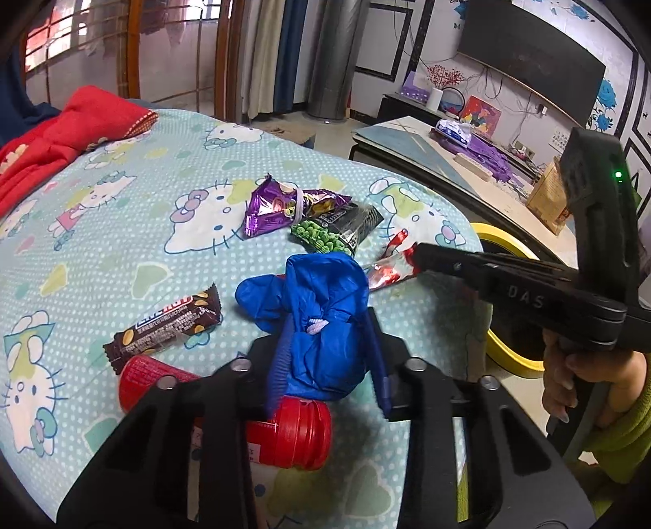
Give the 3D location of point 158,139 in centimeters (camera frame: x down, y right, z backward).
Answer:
(-18.4, -25.5, -28.9)

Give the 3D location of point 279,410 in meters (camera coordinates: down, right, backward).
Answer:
(0.061, -0.018, -0.087)

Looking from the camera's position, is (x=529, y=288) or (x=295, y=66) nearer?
(x=529, y=288)

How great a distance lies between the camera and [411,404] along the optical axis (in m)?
0.062

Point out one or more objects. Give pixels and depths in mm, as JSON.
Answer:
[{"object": "red bottle", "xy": [285, 431], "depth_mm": 79}, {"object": "brown chocolate bar wrapper", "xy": [163, 326], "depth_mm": 111}, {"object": "green-pea packet", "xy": [338, 232], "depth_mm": 181}, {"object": "low table", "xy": [434, 157], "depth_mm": 788}, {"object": "crumpled blue glove", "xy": [313, 301], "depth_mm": 123}, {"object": "Hello Kitty blanket", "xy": [122, 228], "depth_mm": 166}]

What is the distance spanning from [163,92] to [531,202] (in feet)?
7.290

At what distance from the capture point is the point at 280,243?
0.186m

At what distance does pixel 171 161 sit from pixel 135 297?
198mm

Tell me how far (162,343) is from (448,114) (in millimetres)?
2251

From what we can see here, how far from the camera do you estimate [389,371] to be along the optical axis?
0.243 ft

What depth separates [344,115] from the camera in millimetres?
2268

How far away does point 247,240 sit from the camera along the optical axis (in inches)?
7.21

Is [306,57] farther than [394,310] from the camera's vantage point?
Yes

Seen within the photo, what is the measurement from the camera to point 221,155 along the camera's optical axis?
26.8 centimetres

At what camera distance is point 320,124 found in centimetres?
201.6

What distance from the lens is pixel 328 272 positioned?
127mm

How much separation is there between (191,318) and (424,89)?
2.346 meters

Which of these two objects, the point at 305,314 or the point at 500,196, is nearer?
the point at 305,314
